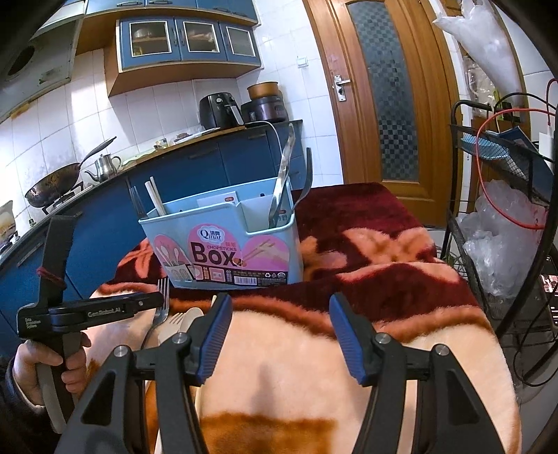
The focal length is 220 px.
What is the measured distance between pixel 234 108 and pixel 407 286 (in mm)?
1285

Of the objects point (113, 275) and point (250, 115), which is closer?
point (113, 275)

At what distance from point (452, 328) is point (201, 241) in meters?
0.262

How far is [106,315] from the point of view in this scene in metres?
0.126

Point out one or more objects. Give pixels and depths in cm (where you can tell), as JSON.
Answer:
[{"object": "wooden door", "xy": [384, 105], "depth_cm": 97.9}, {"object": "dark wok", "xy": [52, 185]}, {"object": "black wire rack", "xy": [457, 234]}, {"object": "steel kettle", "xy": [105, 165], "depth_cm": 78.7}, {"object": "black air fryer", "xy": [218, 111], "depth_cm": 106.2}, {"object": "plush maroon-and-peach blanket", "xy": [302, 355], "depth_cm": 15.5}]

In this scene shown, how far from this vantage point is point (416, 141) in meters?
1.002

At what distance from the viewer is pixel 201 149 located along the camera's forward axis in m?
0.844

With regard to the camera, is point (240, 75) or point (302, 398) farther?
point (240, 75)

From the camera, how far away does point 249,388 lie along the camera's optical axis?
137mm

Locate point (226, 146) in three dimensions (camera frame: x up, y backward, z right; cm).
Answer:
(47.1, -95.2, -26.0)

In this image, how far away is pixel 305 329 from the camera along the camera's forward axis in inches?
7.01

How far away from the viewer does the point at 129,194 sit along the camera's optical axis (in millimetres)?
631

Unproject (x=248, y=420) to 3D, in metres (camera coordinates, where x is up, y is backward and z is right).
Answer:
(-0.127, -0.112, -0.022)

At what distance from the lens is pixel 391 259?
24.5 centimetres

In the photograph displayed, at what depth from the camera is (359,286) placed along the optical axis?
0.664ft

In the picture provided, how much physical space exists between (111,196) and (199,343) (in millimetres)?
780

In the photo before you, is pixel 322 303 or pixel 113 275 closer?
pixel 322 303

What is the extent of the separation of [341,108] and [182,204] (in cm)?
125.9
